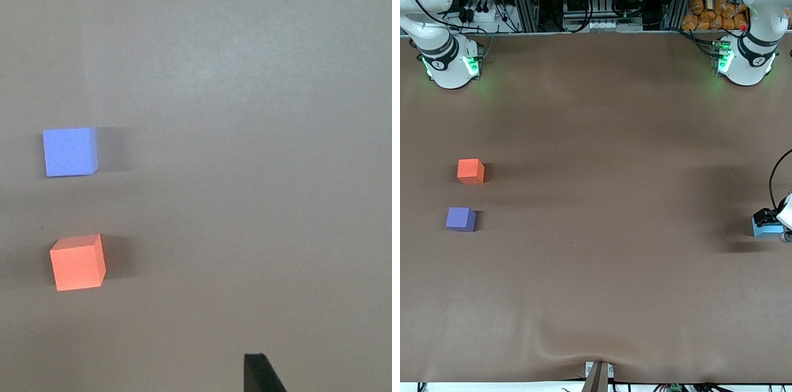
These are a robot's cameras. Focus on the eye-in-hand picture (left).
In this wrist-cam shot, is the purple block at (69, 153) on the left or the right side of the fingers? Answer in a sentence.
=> For alignment with the purple block at (69, 153), the direction of travel is left.
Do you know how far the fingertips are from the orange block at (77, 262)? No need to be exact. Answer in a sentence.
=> Measured at the fingertips, my distance to the orange block at (77, 262) is 0.42 meters.
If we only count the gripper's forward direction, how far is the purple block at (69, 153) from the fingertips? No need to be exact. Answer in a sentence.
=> Counting only the direction the gripper points, the purple block at (69, 153) is ahead of the jaw tips by 0.40 meters.
